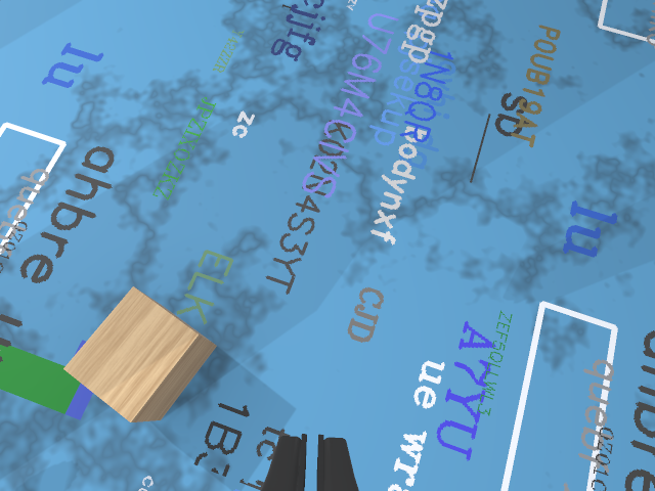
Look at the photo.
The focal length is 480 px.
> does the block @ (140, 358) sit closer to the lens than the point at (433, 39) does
Yep.
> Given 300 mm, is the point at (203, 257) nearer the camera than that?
Yep.
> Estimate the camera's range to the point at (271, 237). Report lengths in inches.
8.2
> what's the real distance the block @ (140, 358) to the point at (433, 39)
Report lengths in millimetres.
202
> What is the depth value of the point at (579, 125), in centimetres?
23.0
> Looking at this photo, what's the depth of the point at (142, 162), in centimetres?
21.9
